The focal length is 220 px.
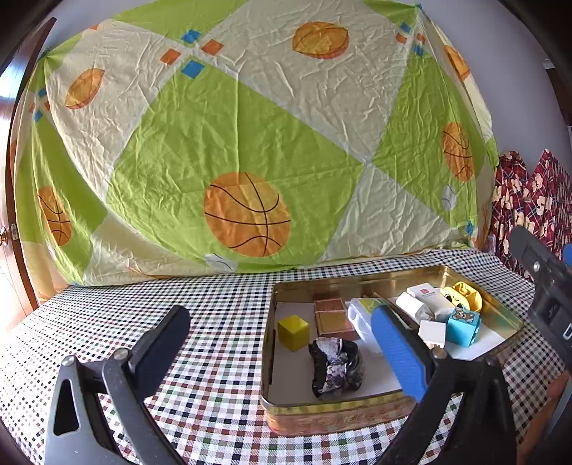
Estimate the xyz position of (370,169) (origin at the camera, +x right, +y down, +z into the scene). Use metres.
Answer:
(0.177, -0.148, 0.385)

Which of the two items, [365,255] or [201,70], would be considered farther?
[365,255]

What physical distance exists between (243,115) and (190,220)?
0.214 metres

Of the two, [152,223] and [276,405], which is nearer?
[276,405]

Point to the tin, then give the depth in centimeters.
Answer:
(357, 411), 11.0 centimeters

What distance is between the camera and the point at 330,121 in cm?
35.5

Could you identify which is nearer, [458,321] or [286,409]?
[286,409]

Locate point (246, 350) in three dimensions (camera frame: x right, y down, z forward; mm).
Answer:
(-39, 127, 238)

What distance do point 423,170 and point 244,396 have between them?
52.4 cm

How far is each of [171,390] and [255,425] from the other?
0.317 feet

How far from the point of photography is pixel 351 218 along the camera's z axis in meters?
0.407

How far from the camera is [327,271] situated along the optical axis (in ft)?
1.428

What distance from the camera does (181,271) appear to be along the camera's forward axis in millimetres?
437

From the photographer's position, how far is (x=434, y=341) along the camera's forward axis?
0.159m

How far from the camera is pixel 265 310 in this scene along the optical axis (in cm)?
32.3

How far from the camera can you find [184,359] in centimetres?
21.9

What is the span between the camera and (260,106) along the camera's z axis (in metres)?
0.336

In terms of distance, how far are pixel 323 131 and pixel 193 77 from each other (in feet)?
0.901
